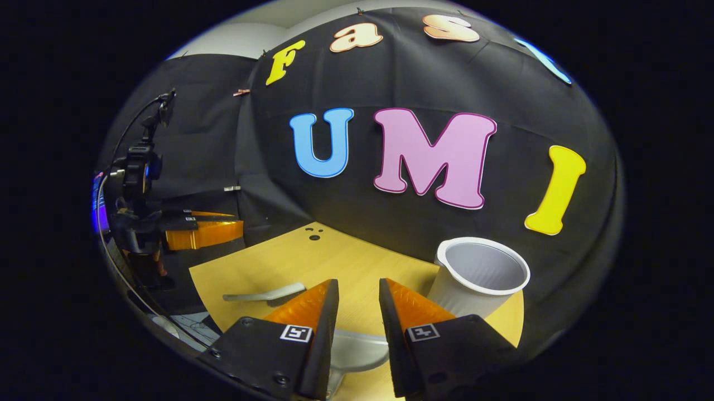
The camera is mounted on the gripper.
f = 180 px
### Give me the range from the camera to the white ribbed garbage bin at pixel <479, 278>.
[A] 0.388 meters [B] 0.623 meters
[A]

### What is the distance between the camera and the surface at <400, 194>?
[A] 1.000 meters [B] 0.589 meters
[B]

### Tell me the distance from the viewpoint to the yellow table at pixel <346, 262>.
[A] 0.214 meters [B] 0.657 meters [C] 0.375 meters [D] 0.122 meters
[B]

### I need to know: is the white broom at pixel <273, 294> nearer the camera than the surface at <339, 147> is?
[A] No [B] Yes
[B]

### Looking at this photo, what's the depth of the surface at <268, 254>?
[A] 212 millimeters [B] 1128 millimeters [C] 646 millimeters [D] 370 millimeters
[C]

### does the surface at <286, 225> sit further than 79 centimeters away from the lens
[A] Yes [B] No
[A]

